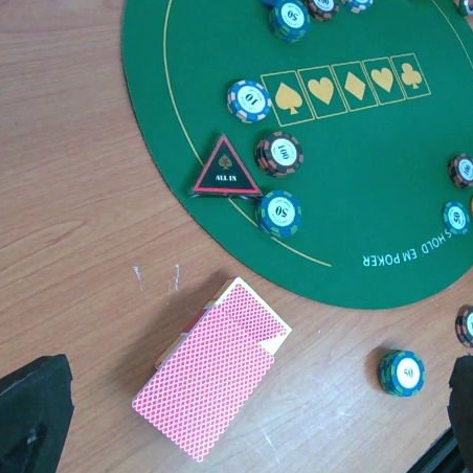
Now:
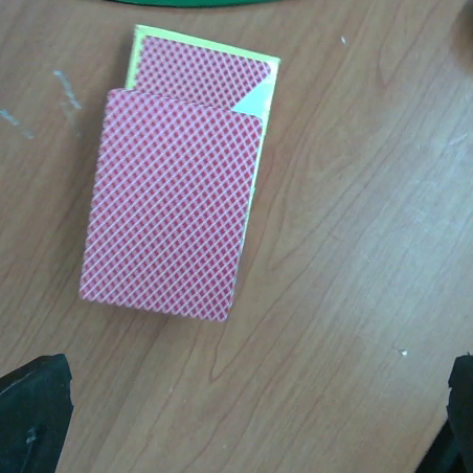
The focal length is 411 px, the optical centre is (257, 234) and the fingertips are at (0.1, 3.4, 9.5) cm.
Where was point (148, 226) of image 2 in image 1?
[192, 384]
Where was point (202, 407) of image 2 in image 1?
out of view
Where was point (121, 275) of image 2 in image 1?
[162, 405]
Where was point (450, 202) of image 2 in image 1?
[333, 449]
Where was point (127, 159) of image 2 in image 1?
[201, 342]
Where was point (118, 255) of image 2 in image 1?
[167, 392]
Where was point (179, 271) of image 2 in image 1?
[193, 419]
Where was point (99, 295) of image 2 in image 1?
[143, 410]
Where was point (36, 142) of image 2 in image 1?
[142, 294]
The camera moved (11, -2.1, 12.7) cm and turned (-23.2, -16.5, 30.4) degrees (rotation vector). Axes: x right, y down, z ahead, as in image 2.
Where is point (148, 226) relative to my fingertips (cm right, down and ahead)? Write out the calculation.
In image 1: (192, 384)
Lens distortion: small
With the camera's turn undone = (192, 384) rotated by (23.2, 16.5, -30.4) degrees = (346, 199)
Shift in x = 346 - 148 = 198 px
Pixels from centre = 346 - 257 = 89 px
Depth = (focal length · move right - pixels from centre · move ahead) / shift = (411 · 11 - 89 · 12.7) / 198 = (4521 - 1130.3) / 198 = 3390.7 / 198 = 17.1 cm
Right of the camera = (x - centre x) · depth / focal length = (148 - 257) · 17.1 / 411 = -4.5 cm
Down from the camera = (y - centre y) · depth / focal length = (226 - 234) · 17.1 / 411 = -0.3 cm
Offset = (right, down, depth) - fingertips = (-4.5, -0.3, 17.1) - (0.1, 3.4, 9.5) = (-4.6, -3.7, 7.6) cm
Between the fingers? no
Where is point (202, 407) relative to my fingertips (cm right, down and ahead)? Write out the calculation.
In image 1: out of view, so can't triangulate
Estimated depth ≈ 21.0 cm
Right of the camera = (x - centre x) · depth / focal length = (202 - 257) · 21.0 / 411 = -2.8 cm
Down from the camera = (y - centre y) · depth / focal length = (407 - 234) · 21.0 / 411 = 8.8 cm
Offset = (right, down, depth) - fingertips = (-2.8, 8.8, 21.0) - (0.1, 3.4, 9.5) = (-2.9, 5.4, 11.5) cm
Between the fingers? no
